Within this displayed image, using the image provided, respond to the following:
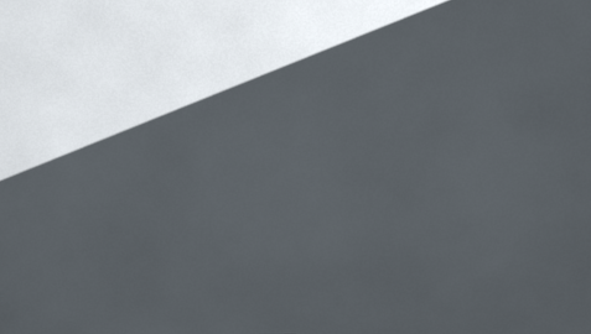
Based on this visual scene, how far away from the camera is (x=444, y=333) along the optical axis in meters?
0.247

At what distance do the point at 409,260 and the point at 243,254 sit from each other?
5.5cm

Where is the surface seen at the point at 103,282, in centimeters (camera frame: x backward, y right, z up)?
(-23.5, -6.4, -3.8)

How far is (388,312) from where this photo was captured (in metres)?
0.244

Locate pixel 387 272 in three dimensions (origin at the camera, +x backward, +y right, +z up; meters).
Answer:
(-0.240, 0.030, -0.035)

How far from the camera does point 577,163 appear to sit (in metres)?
0.236

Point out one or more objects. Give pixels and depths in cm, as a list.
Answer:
- tray (271, 104): 22.5 cm

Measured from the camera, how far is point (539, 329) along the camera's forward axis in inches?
9.80

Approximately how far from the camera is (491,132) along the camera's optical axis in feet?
0.760

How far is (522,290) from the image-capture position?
24.5 centimetres

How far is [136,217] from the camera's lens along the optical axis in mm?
230

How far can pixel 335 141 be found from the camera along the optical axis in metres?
0.229
